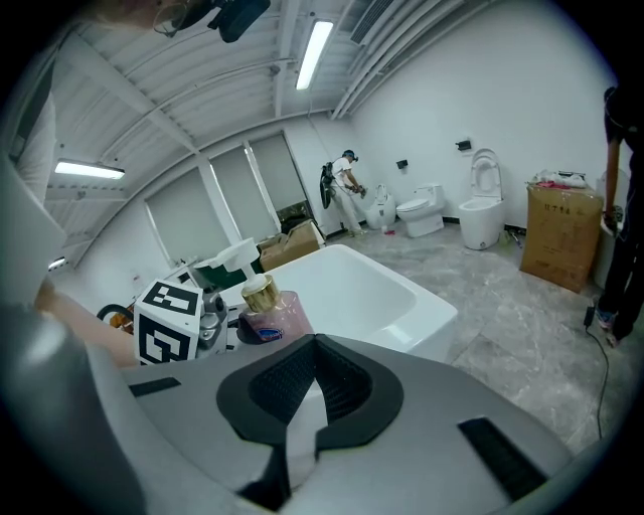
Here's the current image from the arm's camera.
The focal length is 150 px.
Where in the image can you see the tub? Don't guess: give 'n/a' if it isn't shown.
x=387, y=292

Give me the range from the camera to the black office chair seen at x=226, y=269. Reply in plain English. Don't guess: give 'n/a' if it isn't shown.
n/a

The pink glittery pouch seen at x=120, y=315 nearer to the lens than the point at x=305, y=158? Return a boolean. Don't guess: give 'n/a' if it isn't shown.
n/a

